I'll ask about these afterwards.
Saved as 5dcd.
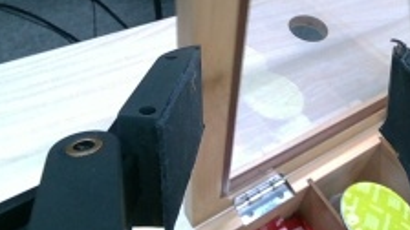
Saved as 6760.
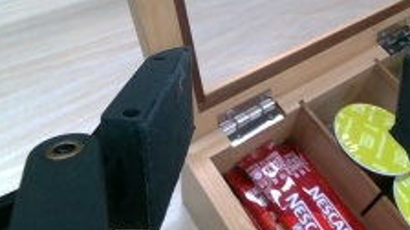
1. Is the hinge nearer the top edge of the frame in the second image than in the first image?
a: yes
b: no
a: yes
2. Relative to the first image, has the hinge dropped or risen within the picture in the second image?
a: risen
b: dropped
a: risen
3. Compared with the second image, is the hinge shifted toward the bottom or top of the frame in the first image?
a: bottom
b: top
a: bottom
